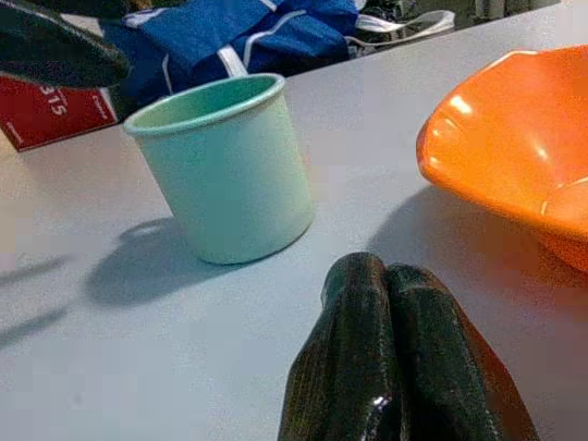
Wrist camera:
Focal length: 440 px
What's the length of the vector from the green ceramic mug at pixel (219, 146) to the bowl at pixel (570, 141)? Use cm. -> 17.4 centimetres
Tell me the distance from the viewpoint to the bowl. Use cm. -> 22.4 centimetres
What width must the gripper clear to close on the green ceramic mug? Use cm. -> 7.1 centimetres
